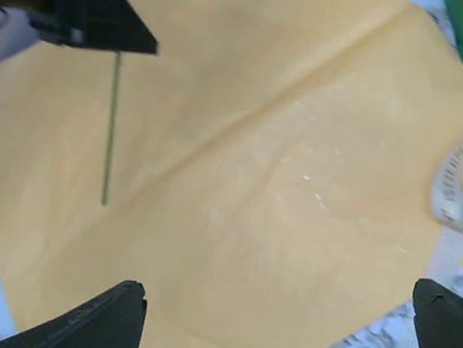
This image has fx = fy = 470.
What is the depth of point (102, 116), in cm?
56.5
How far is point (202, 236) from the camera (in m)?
0.49
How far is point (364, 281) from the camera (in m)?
0.43
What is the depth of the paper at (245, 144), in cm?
52.2
